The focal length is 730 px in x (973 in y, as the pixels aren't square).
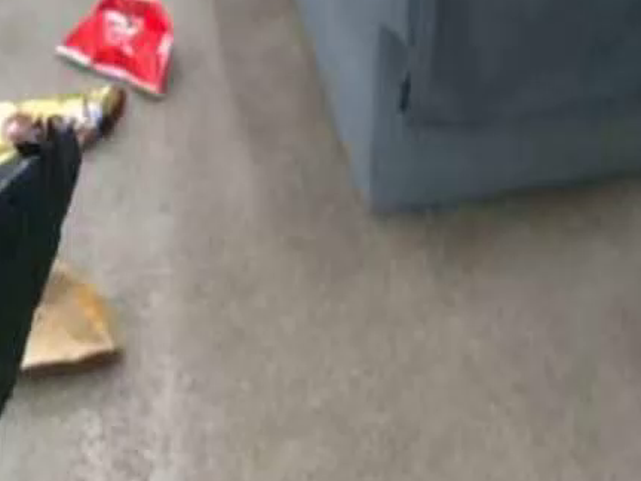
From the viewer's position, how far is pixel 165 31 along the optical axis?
875 millimetres

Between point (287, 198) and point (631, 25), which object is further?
point (287, 198)

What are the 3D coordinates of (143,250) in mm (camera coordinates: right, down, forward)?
(-176, 6, 728)

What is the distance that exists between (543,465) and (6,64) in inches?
28.30

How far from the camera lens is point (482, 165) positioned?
29.24 inches

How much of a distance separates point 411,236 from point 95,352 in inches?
12.57

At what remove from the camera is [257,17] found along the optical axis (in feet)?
3.234

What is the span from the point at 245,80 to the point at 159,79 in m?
0.107

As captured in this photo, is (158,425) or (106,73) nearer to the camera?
(158,425)

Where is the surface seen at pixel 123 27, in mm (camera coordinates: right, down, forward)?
(-242, -198, 884)

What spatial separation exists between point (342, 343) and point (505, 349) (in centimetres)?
14.8

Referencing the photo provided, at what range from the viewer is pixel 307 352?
2.170 feet

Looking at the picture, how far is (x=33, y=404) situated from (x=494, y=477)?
38.4 cm

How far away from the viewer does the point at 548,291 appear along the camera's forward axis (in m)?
0.707

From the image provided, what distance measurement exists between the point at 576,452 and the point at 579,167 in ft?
0.843

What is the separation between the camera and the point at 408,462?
0.604 metres

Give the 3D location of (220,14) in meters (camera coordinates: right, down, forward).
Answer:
(-0.137, -0.236, 0.989)

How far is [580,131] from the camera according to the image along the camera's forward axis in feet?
2.418

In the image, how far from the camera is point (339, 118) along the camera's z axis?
801 millimetres

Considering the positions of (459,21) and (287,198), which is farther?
(287,198)

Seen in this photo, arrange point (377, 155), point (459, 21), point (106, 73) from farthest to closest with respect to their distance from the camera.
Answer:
point (106, 73)
point (377, 155)
point (459, 21)

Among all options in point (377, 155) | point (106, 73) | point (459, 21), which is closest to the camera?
point (459, 21)

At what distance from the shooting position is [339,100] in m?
0.786
